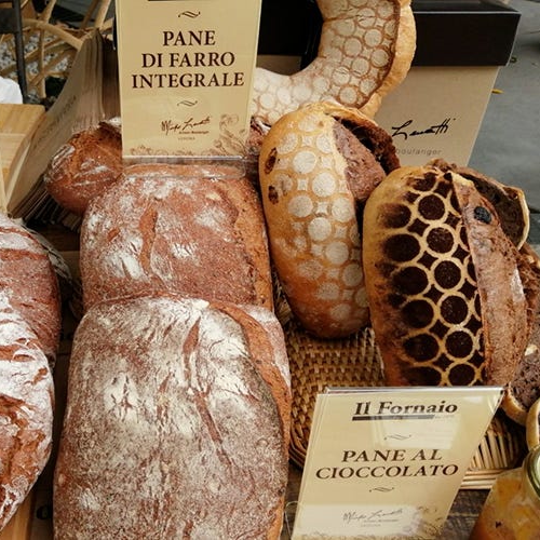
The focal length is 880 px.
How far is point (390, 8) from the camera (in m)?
1.030
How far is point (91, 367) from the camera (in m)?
0.793
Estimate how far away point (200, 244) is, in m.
0.867
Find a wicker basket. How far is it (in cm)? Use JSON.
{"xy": [368, 373], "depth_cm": 92.5}
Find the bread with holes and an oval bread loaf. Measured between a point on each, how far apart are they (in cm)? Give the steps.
Bread with holes: at (443, 282), depth ≈ 80.7 cm
Oval bread loaf: at (322, 210), depth ≈ 86.7 cm
Gap in the image plane ≈ 12.3 cm
Depth gap = 86.7 − 80.7 = 6.0 cm
Total distance = √(gap in the image plane² + depth gap²) = √(12.3² + 6.0²) = 13.7 cm
